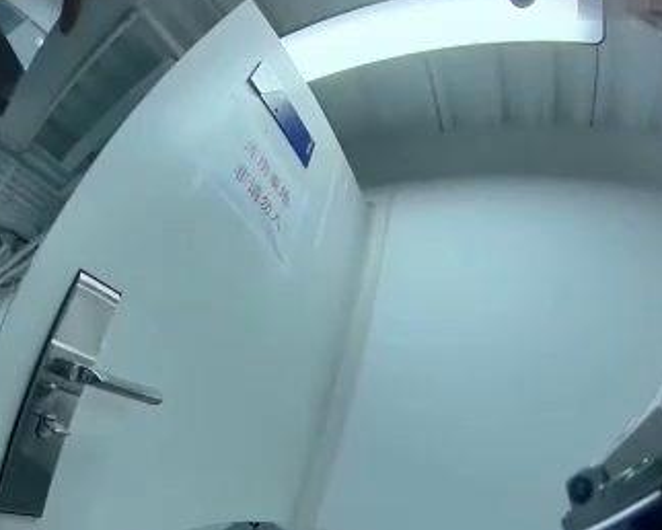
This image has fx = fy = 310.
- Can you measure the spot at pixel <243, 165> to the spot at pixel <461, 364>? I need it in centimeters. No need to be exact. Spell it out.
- Eighty centimetres
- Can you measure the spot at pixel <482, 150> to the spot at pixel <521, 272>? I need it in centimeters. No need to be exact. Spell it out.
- Sixty-five centimetres
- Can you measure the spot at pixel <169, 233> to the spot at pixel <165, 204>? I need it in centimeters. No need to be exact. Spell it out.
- Five centimetres
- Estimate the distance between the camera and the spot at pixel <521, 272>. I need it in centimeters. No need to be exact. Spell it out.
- One hundred four centimetres
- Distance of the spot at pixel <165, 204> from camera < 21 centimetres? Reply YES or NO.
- NO
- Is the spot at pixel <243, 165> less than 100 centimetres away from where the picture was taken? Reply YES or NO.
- YES
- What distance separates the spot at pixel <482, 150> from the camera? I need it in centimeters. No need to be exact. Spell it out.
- One hundred forty-three centimetres
